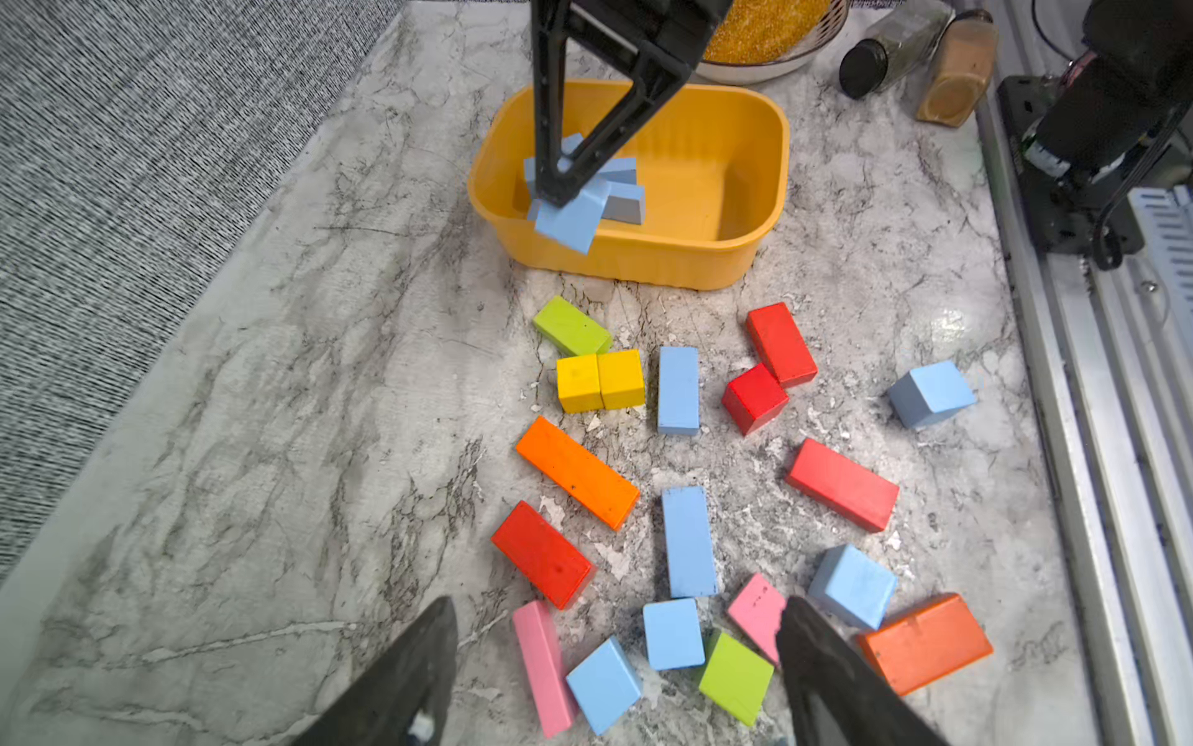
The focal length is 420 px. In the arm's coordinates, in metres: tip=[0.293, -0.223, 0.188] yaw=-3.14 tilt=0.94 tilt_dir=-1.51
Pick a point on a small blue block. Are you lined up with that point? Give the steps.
Small blue block: at (606, 685)
Going straight down, the gripper lands at: (633, 608)
Error right in the picture ≈ -0.014 m
Error up in the picture ≈ -0.033 m
Picture right, in the arm's axes = (cos(yaw), sin(yaw)) = (cos(-3.14), sin(-3.14)) = (-1.000, -0.002)
Picture up, in the arm's axes = (-sin(yaw), cos(yaw)) = (0.002, -1.000)
Move = error right * picture right + error up * picture up = -0.014 * (-1.000, -0.002) + (-0.033) * (0.002, -1.000) = (0.014, 0.033) m
Goal = tip + move = (0.293, -0.223) + (0.014, 0.033) = (0.307, -0.190) m
Length of the move = sqrt(0.014^2 + 0.033^2) = 0.036 m
Lined up (within 0.02 m)? 0.036 >= 0.02, so no
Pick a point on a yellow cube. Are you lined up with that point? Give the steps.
Yellow cube: at (623, 386)
Going straight down, the gripper lands at: (633, 608)
Error right in the picture ≈ -0.002 m
Error up in the picture ≈ 0.124 m
Picture right, in the arm's axes = (cos(yaw), sin(yaw)) = (cos(-3.14), sin(-3.14)) = (-1.000, -0.002)
Picture up, in the arm's axes = (-sin(yaw), cos(yaw)) = (0.002, -1.000)
Move = error right * picture right + error up * picture up = -0.002 * (-1.000, -0.002) + 0.124 * (0.002, -1.000) = (0.002, -0.124) m
Goal = tip + move = (0.293, -0.223) + (0.002, -0.124) = (0.295, -0.347) m
Length of the move = sqrt(0.002^2 + (-0.124)^2) = 0.124 m
Lined up (within 0.02 m)? 0.124 >= 0.02, so no
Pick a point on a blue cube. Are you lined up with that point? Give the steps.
Blue cube: at (929, 395)
Going straight down, the gripper lands at: (633, 608)
Error right in the picture ≈ 0.188 m
Error up in the picture ≈ 0.111 m
Picture right, in the arm's axes = (cos(yaw), sin(yaw)) = (cos(-3.14), sin(-3.14)) = (-1.000, -0.002)
Picture up, in the arm's axes = (-sin(yaw), cos(yaw)) = (0.002, -1.000)
Move = error right * picture right + error up * picture up = 0.188 * (-1.000, -0.002) + 0.111 * (0.002, -1.000) = (-0.188, -0.111) m
Goal = tip + move = (0.293, -0.223) + (-0.188, -0.111) = (0.105, -0.334) m
Length of the move = sqrt((-0.188)^2 + (-0.111)^2) = 0.218 m
Lined up (within 0.02 m)? 0.218 >= 0.02, so no
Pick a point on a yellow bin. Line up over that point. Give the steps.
Yellow bin: at (710, 148)
Going straight down, the gripper lands at: (633, 608)
Error right in the picture ≈ 0.082 m
Error up in the picture ≈ 0.350 m
Picture right, in the arm's axes = (cos(yaw), sin(yaw)) = (cos(-3.14), sin(-3.14)) = (-1.000, -0.002)
Picture up, in the arm's axes = (-sin(yaw), cos(yaw)) = (0.002, -1.000)
Move = error right * picture right + error up * picture up = 0.082 * (-1.000, -0.002) + 0.350 * (0.002, -1.000) = (-0.081, -0.350) m
Goal = tip + move = (0.293, -0.223) + (-0.081, -0.350) = (0.212, -0.573) m
Length of the move = sqrt((-0.081)^2 + (-0.350)^2) = 0.359 m
Lined up before the move (within 0.02 m)? 0.359 >= 0.02, so no
